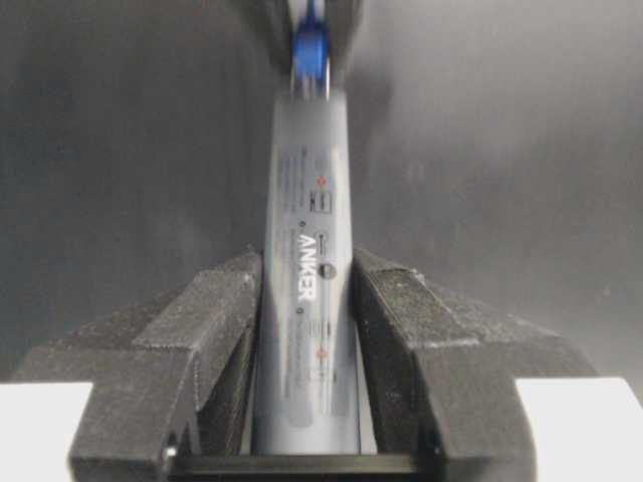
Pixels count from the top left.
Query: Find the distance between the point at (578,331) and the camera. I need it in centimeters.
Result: approximately 25.1 cm
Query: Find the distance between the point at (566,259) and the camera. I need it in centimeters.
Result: approximately 25.7 cm
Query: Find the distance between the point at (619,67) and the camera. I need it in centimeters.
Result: approximately 26.3 cm
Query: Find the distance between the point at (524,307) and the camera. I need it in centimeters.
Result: approximately 25.3 cm
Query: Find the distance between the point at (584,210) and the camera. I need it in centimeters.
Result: approximately 26.1 cm
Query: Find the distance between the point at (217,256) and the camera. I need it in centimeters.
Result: approximately 25.8 cm
